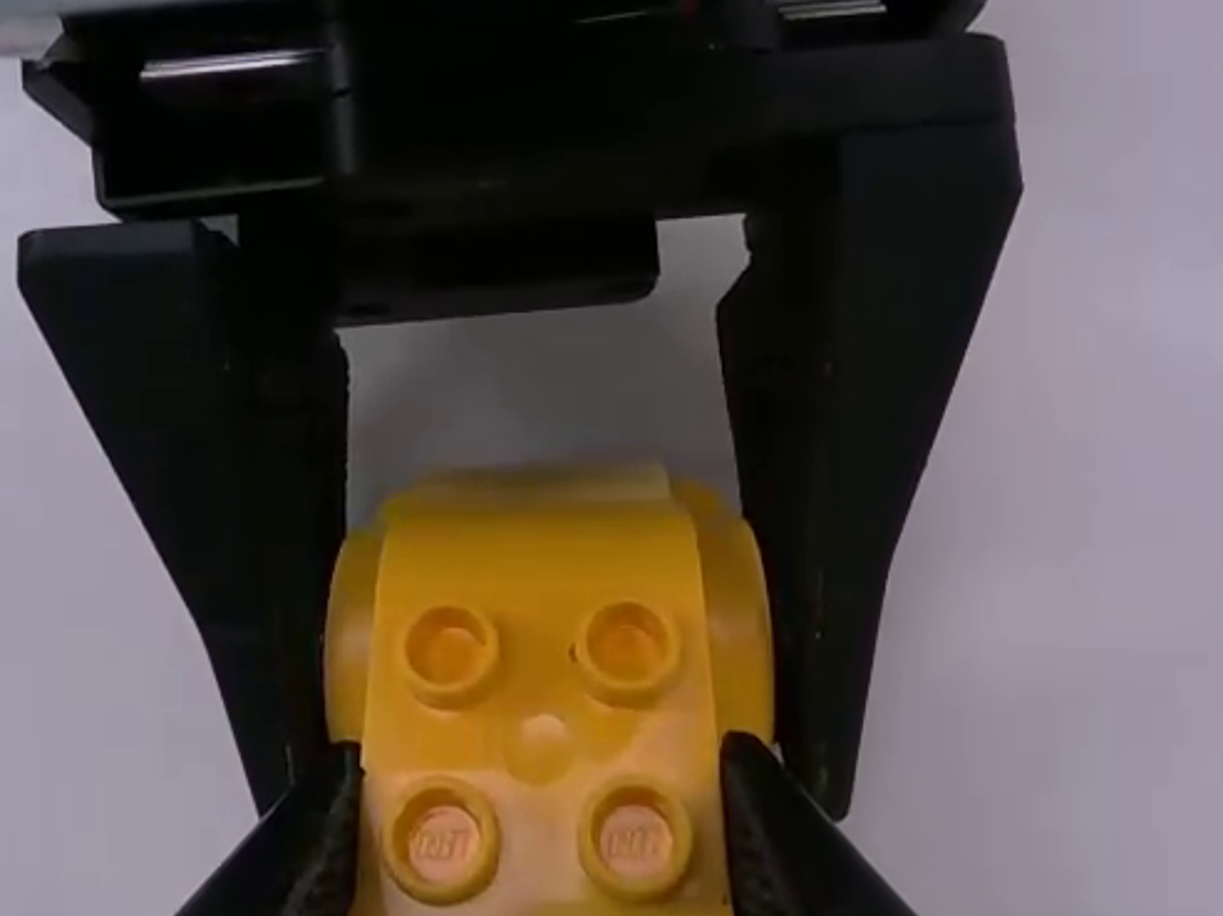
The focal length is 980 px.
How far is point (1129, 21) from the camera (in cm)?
20.2
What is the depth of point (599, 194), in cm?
10.0
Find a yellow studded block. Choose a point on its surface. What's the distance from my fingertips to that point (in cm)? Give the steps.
Where the fingertips would meet: at (548, 797), depth ≈ 9.5 cm
Yellow studded block: at (539, 743), depth ≈ 8.8 cm
Forward = object depth − fingertip depth = 8.8 − 9.5 = -0.7 cm
Right of the fingertips ≈ -0.1 cm
Down from the fingertips ≈ -0.7 cm
Distance = √(forward² + right² + down²) = √((-0.7)² + (-0.1)² + (-0.7)²) = 1.0 cm
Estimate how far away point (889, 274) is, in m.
0.09
